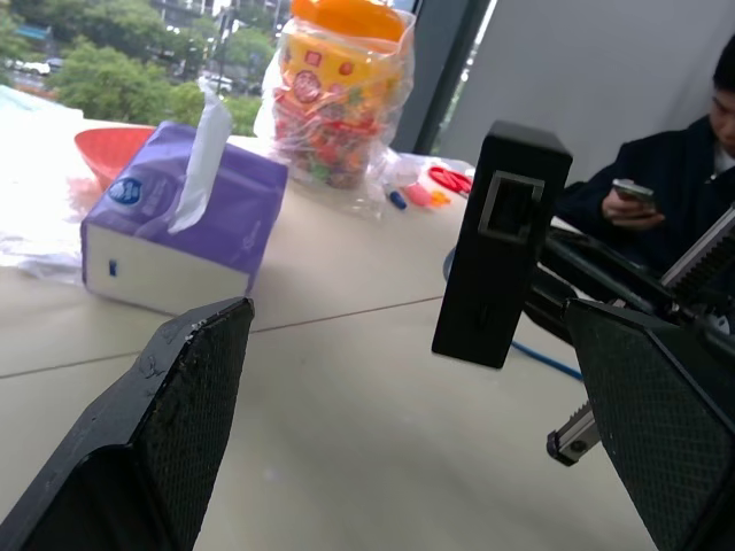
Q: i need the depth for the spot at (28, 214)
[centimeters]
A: I'd say 27.5 centimeters.
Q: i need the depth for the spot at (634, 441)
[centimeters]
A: I'd say 7.4 centimeters.
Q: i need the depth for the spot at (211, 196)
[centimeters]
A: I'd say 26.1 centimeters.
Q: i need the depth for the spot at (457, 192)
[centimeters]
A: I'd say 70.7 centimeters.
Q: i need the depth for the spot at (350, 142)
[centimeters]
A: I'd say 48.8 centimeters.
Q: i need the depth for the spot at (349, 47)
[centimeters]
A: I'd say 43.8 centimeters.
